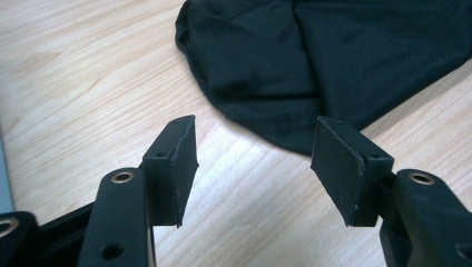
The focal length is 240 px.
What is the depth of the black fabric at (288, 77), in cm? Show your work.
Physical span ≈ 17.9 cm
Edge pixels: (195, 77), (440, 77)
Span in pixels = 440 - 195 = 245 px
Depth = focal length * physical span / span in pixels = 240 * 17.9 / 245 = 17.5 cm
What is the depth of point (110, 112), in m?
0.180
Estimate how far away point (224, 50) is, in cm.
17.8
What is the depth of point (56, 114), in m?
0.183
